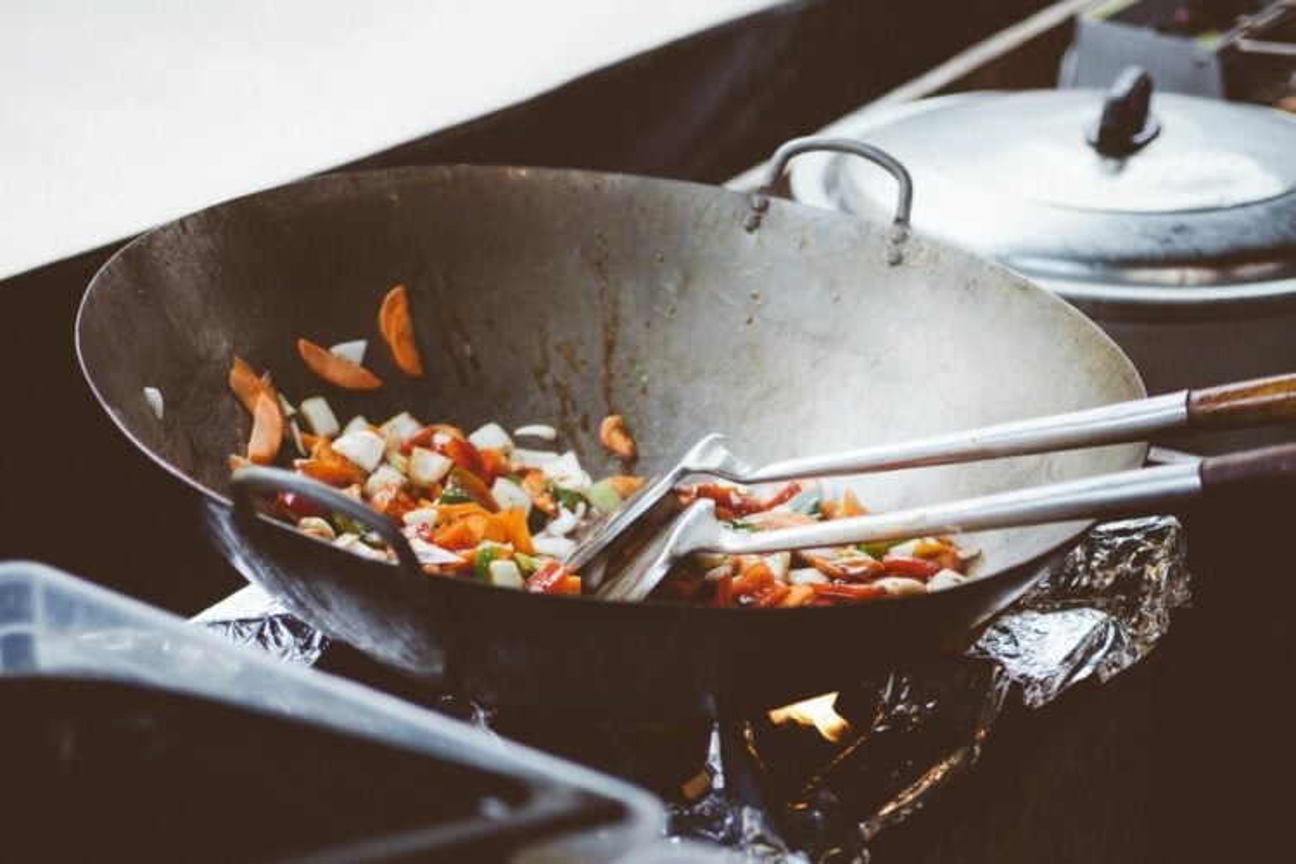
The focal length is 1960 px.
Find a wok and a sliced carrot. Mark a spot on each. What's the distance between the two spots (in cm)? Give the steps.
Wok: at (586, 358), depth ≈ 96.6 cm
Sliced carrot: at (400, 332), depth ≈ 94.0 cm
Difference across the image ≈ 8.9 cm
Depth difference = 96.6 − 94.0 = 2.6 cm
Total distance = √(difference across the image² + depth difference²) = √(8.9² + 2.6²) = 9.3 cm
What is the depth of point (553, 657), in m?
0.683
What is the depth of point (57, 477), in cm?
89.0
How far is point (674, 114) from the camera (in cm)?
123.4
